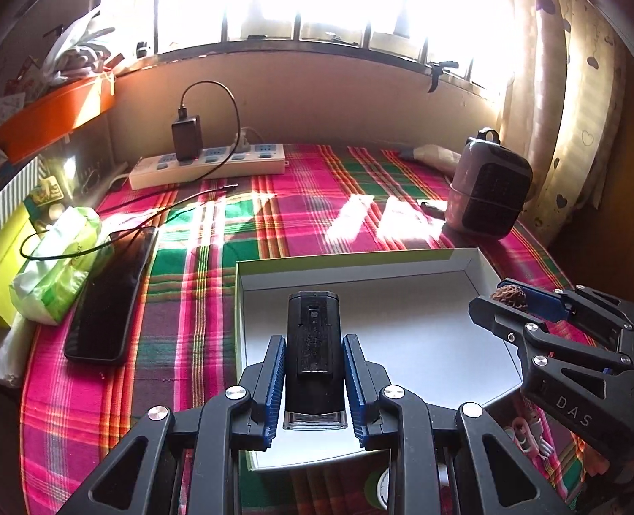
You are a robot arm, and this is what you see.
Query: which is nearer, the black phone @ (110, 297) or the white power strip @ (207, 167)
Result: the black phone
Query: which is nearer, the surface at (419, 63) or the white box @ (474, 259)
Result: the white box @ (474, 259)
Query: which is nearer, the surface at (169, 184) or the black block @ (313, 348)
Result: the black block @ (313, 348)
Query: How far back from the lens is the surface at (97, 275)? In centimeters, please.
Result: 19.8 centimeters
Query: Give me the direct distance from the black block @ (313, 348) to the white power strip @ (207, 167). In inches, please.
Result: 13.3 inches
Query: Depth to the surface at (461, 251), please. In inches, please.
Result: 9.4 inches
